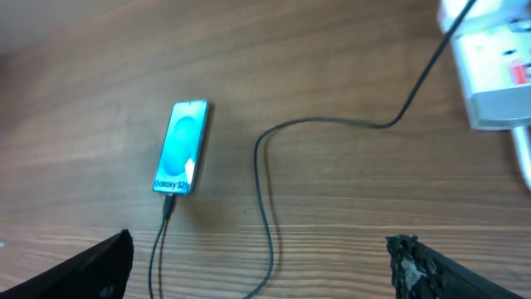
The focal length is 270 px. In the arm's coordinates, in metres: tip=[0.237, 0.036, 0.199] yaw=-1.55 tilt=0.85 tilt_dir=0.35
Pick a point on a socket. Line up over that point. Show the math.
Socket: pixel (494, 75)
Where the gripper would land: (334, 250)
Gap right in the picture: about 0.168 m
Gap up in the picture: about 0.161 m
Picture right, in the arm's axes = (cos(yaw), sin(yaw)) = (cos(-1.55), sin(-1.55)) = (0.021, -1.000)
Picture up, in the arm's axes = (-sin(yaw), cos(yaw)) = (1.000, 0.021)
Move = gap right * picture right + gap up * picture up = 0.168 * (0.021, -1.000) + 0.161 * (1.000, 0.021) = (0.165, -0.165) m
New position = tip + move = (0.237, 0.036) + (0.165, -0.165) = (0.402, -0.129) m
Length of the move = sqrt(0.165^2 + (-0.165)^2) = 0.233 m
Lined up already (within 0.02 m)? 0.233 >= 0.02, so no
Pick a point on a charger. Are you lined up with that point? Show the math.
Charger: pixel (259, 191)
Where the gripper would land: (334, 250)
Gap right in the picture: about -0.084 m
Gap up in the picture: about 0.068 m
Picture right, in the arm's axes = (cos(yaw), sin(yaw)) = (cos(-1.55), sin(-1.55)) = (0.021, -1.000)
Picture up, in the arm's axes = (-sin(yaw), cos(yaw)) = (1.000, 0.021)
Move = gap right * picture right + gap up * picture up = -0.084 * (0.021, -1.000) + 0.068 * (1.000, 0.021) = (0.066, 0.085) m
New position = tip + move = (0.237, 0.036) + (0.066, 0.085) = (0.303, 0.121) m
Length of the move = sqrt(0.066^2 + 0.085^2) = 0.108 m
Lined up (within 0.02 m)? 0.108 >= 0.02, so no
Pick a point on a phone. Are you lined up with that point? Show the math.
Phone: pixel (180, 148)
Where the gripper would land: (334, 250)
Gap right in the picture: about -0.211 m
Gap up in the picture: about 0.140 m
Picture right, in the arm's axes = (cos(yaw), sin(yaw)) = (cos(-1.55), sin(-1.55)) = (0.021, -1.000)
Picture up, in the arm's axes = (-sin(yaw), cos(yaw)) = (1.000, 0.021)
Move = gap right * picture right + gap up * picture up = -0.211 * (0.021, -1.000) + 0.140 * (1.000, 0.021) = (0.136, 0.214) m
New position = tip + move = (0.237, 0.036) + (0.136, 0.214) = (0.373, 0.250) m
Length of the move = sqrt(0.136^2 + 0.214^2) = 0.254 m
Lined up (within 0.02 m)? 0.254 >= 0.02, so no
